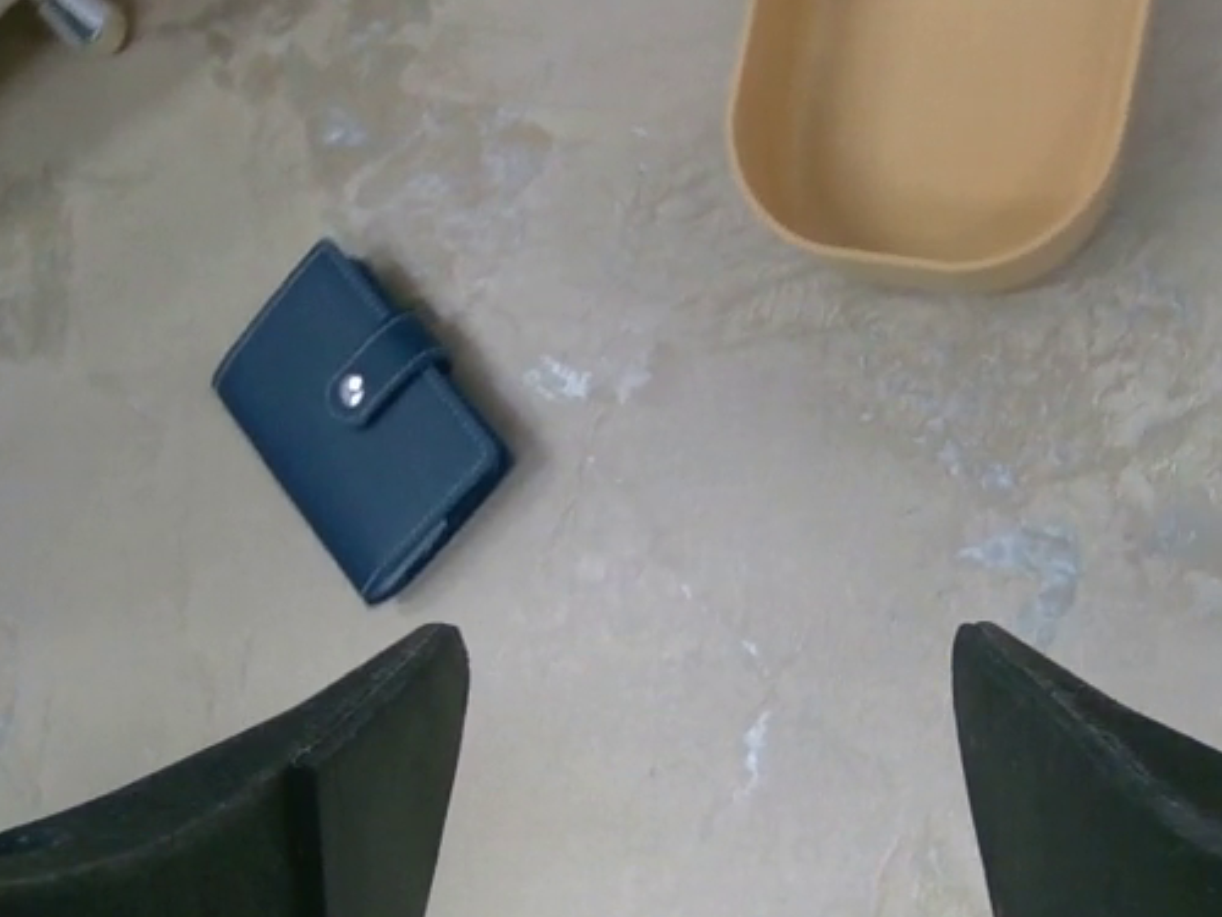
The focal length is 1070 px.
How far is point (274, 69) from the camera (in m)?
0.393
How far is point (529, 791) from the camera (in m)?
0.357
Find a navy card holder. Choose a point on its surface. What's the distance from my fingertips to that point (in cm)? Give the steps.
Where the fingertips would meet: pixel (707, 644), depth: about 15.0 cm
Navy card holder: pixel (384, 456), depth: about 35.2 cm
Ahead = object depth - fingertip depth = 35.2 - 15.0 = 20.2 cm
Right of the fingertips: about -10.9 cm
Down from the fingertips: about -4.2 cm
Total distance = sqrt(ahead^2 + right^2 + down^2) = sqrt(20.2^2 + (-10.9)^2 + (-4.2)^2) = 23.3 cm
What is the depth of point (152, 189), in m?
0.414
